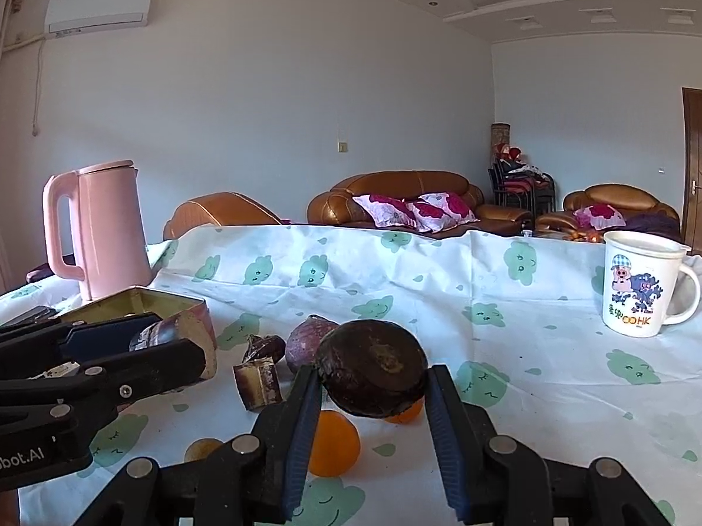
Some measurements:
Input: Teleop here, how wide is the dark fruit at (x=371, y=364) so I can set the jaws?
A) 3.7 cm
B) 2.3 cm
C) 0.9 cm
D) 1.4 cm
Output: A)
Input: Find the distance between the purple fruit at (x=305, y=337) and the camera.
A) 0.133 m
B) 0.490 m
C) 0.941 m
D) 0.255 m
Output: D)
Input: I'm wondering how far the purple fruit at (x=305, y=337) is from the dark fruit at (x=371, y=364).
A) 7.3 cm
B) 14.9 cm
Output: B)
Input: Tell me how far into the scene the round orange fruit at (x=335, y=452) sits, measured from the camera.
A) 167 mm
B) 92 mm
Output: A)
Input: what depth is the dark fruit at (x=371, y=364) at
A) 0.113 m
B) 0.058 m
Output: A)
